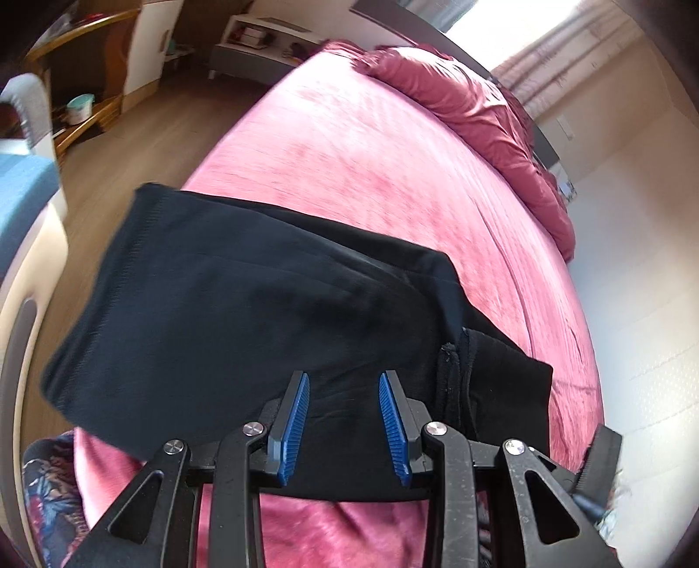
<question>How much distance separates the camera from pixel <569, 355>, in meters?</question>
<answer>Around 0.593 m.</answer>
<question>For this image, determine the depth of the bunched dark pink duvet at <472, 114>. Use meters. Answer 'null' if you can't see it.</question>
<answer>Around 0.791 m.</answer>
<question>Quick one: depth of pixel <407, 421>, in meters?</question>
<answer>Around 0.082 m.</answer>
<question>Pick the nearer of pixel <383, 227> and the pink bed at <393, 153>. Answer 'null' if you can't see it.</question>
<answer>Pixel <383, 227>.</answer>
